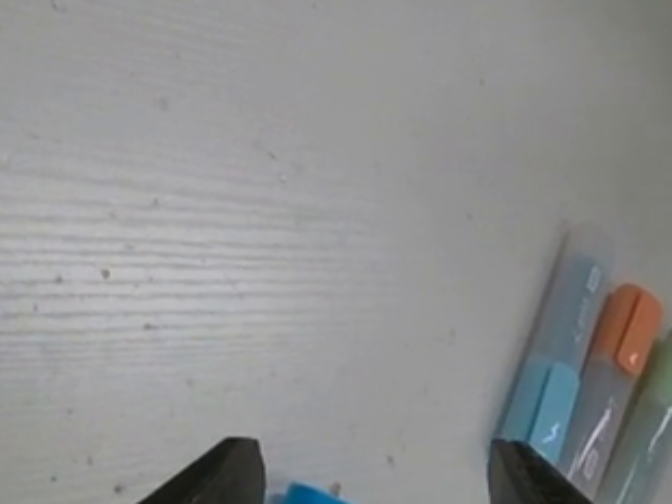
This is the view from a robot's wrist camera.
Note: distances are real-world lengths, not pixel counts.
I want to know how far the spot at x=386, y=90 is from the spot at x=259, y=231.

87 millimetres

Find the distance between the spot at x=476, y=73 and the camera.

371 millimetres

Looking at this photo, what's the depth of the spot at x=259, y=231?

290 millimetres

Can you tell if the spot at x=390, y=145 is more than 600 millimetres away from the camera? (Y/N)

N

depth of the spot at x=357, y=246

309 millimetres

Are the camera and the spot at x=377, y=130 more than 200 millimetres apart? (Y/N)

Y

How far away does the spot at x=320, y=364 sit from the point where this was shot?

285 millimetres

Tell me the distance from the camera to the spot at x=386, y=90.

340 millimetres

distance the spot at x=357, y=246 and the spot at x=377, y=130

50 millimetres

